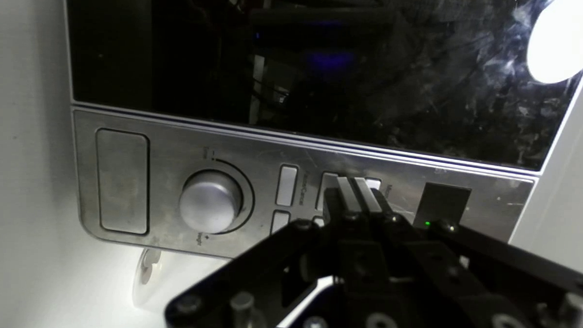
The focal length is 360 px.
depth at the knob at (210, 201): 18 cm
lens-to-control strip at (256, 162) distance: 19 cm
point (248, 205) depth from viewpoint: 19 cm
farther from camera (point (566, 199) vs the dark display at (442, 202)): Point (566, 199)
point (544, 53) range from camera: 16 cm
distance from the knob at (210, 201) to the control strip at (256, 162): 3 cm
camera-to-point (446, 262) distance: 10 cm
